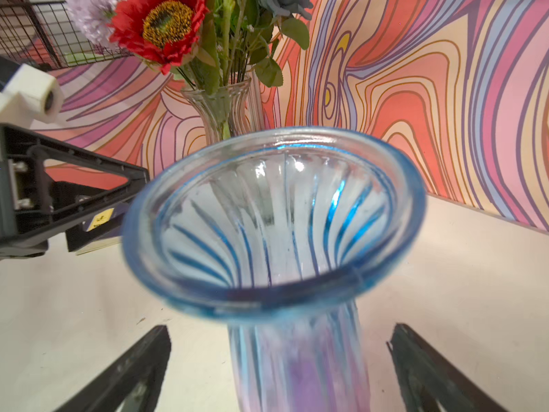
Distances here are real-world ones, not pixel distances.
The spot at <520, 72> and the spot at <383, 373> are 40.3cm apart.
The spot at <187, 384> and the spot at <442, 114> are 51.5cm apart.
The spot at <343, 59> and the spot at <148, 54> are 41.4cm apart.
Checking the spot at <383, 373> against the spot at <520, 72>, the farther from the camera turns out to be the spot at <520, 72>.
From the viewpoint of this photo, the spot at <48, 94> is 20.2cm away.
The range from the camera to the spot at <442, 114> is 38.8cm.
